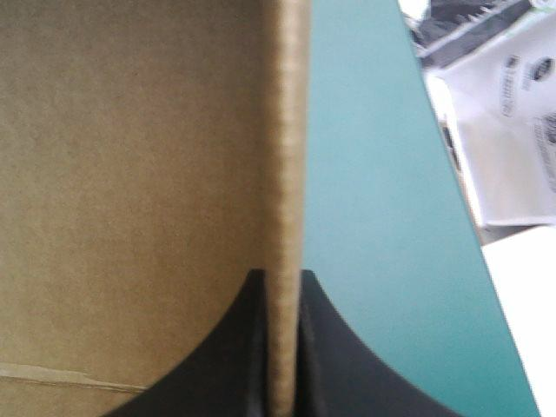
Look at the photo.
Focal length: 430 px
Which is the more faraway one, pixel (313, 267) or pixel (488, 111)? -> Pixel (488, 111).
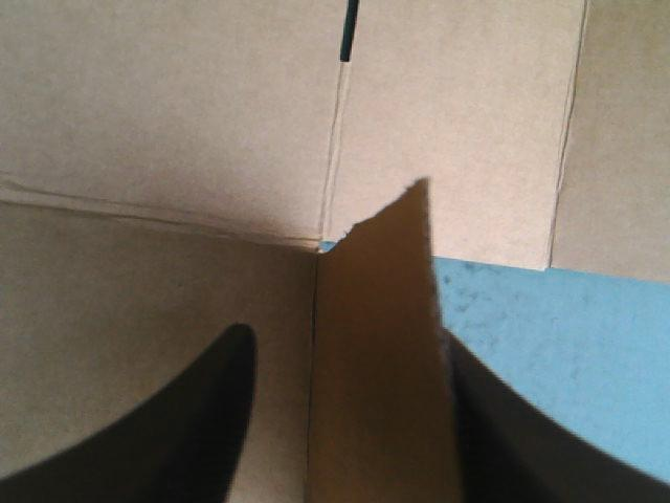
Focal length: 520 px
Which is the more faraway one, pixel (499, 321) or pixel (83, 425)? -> Pixel (499, 321).
